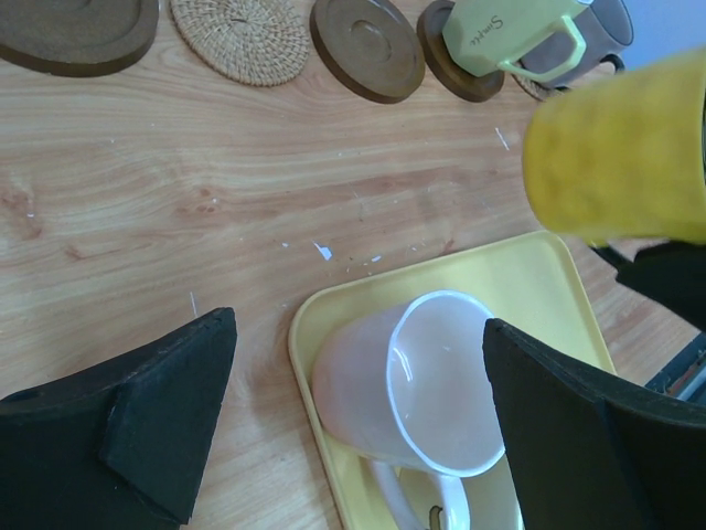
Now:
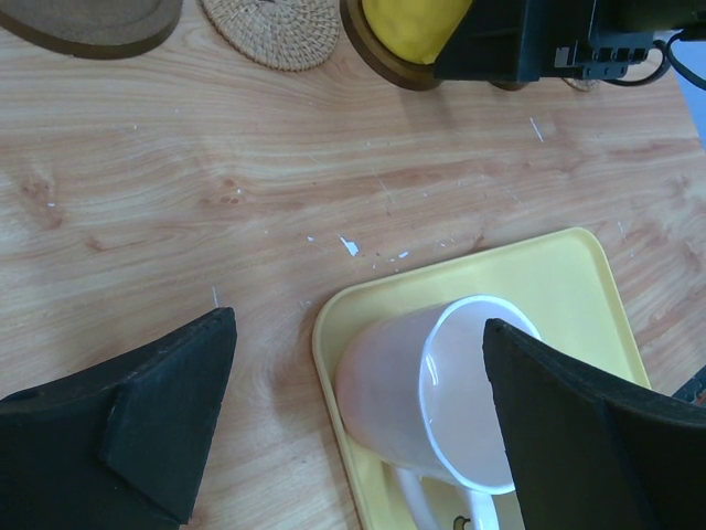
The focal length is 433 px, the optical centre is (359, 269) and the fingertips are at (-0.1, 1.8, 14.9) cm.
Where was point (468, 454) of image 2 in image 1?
[438, 439]
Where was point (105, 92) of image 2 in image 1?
[82, 107]
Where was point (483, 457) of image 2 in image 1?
[453, 441]
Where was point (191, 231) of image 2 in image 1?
[168, 239]
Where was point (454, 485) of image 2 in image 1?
[427, 471]
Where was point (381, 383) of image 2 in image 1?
[353, 377]
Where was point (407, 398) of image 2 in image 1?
[378, 391]
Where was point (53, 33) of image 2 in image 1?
[31, 53]
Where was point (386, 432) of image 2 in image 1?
[360, 424]
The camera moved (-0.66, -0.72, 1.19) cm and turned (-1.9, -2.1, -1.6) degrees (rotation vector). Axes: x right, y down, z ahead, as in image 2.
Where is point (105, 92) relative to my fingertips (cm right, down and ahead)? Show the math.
Same point in image 1: (82, 107)
Lens distortion: small
With the camera's turn undone = (82, 107) rotated by (1.9, 2.1, 1.6) degrees = (105, 87)
Parallax in y = 87 - 92 = -5 px, too small to triangulate
Depth by eye ≈ 22.7 cm
Right of the camera ≈ -13.6 cm
Down from the camera ≈ -9.4 cm
From the fingertips = (right, down, depth) - fingertips = (-13.6, -9.4, 22.7) - (-0.1, 1.8, 14.9) = (-13.5, -11.2, 7.8) cm
Between the fingers? no
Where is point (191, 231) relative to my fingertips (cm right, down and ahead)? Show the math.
Same point in image 1: (168, 239)
Lens distortion: small
With the camera's turn undone = (168, 239) rotated by (1.9, 2.1, 1.6) degrees = (187, 220)
Parallax in y = 220 - 231 = -11 px
Pixels from centre = 220 - 269 = -49 px
Depth = (focal length * move down - pixels from centre * move ahead) / parallax = (433 * (-0.72) - (-49) * 1.19) / (-11) = (-311.76 - (-58.31)) / (-11) = -253.45 / (-11) = 23.0 cm
Right of the camera = (x - centre x) * depth / focal length = (191 - 359) * 23.0 / 433 = -8.9 cm
Down from the camera = (y - centre y) * depth / focal length = (231 - 269) * 23.0 / 433 = -2.0 cm
From the fingertips = (right, down, depth) - fingertips = (-8.9, -2.0, 23.0) - (-0.1, 1.8, 14.9) = (-8.8, -3.8, 8.1) cm
Between the fingers? no
